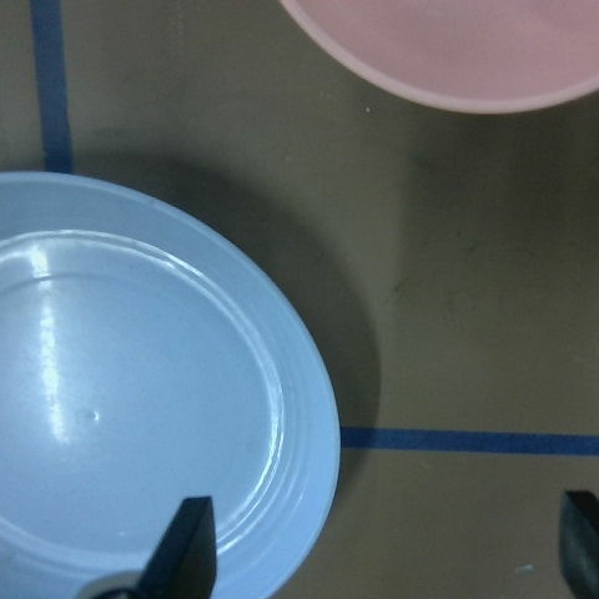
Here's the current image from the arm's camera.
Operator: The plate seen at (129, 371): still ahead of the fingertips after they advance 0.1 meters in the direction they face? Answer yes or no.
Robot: No.
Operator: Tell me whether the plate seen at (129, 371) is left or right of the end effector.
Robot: Left.
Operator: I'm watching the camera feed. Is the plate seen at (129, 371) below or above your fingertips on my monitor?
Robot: Above.
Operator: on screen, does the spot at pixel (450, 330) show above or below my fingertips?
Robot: Above.
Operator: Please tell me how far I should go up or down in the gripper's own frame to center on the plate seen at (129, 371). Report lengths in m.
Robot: 0.022 meters up.
